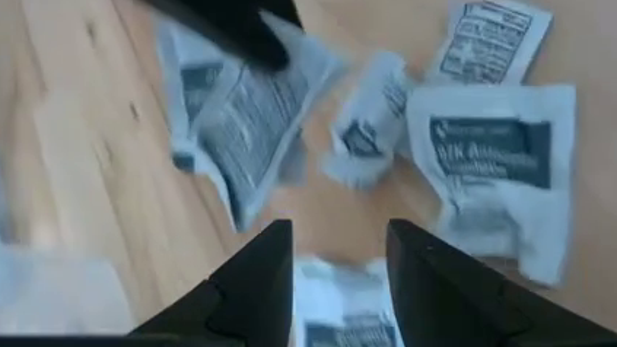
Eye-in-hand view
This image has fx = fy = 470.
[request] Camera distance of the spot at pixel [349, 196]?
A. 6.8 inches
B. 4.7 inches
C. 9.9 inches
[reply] A
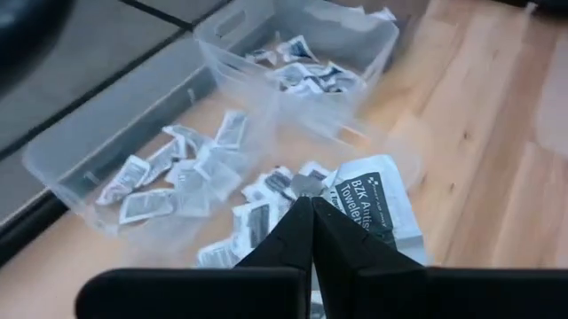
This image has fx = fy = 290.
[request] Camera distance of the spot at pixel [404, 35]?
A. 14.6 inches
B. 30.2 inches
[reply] A
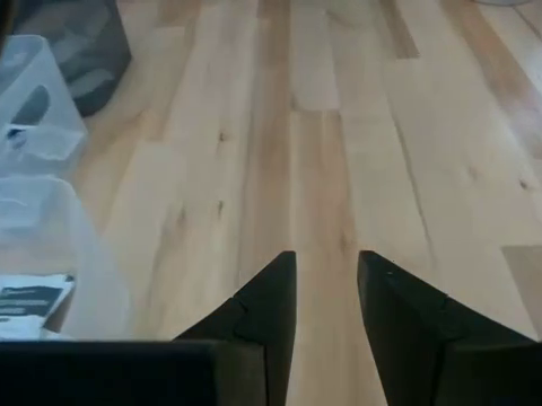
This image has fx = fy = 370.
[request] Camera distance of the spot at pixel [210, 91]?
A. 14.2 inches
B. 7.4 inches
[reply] A
